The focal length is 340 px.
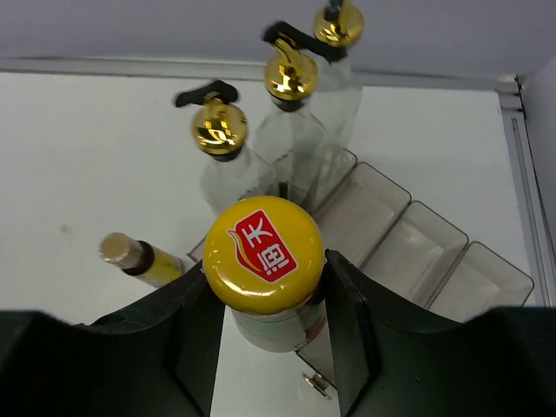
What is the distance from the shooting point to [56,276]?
440mm

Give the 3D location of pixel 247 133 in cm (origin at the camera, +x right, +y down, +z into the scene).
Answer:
(-1.7, -4.5, 20.9)

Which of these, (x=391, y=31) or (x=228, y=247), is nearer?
(x=228, y=247)

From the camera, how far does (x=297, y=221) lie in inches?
3.62

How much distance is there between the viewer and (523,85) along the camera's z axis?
1.779ft

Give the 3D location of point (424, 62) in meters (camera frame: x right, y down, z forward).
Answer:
(0.232, -0.224, 0.526)

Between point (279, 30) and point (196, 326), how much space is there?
15.8cm

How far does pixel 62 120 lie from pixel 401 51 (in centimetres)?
52.5

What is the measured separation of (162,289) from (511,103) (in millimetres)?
619

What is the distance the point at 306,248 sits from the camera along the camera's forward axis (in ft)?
0.29

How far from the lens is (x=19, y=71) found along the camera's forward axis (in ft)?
1.83

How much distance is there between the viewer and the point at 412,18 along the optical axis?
1.484 ft

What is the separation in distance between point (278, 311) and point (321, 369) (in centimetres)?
34.2

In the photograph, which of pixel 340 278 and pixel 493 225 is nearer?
pixel 340 278

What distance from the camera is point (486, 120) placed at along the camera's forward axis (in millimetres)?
502

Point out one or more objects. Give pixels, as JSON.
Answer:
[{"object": "clear rack", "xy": [417, 252]}]

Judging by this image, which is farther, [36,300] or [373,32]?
[373,32]

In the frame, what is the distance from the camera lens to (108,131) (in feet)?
1.68
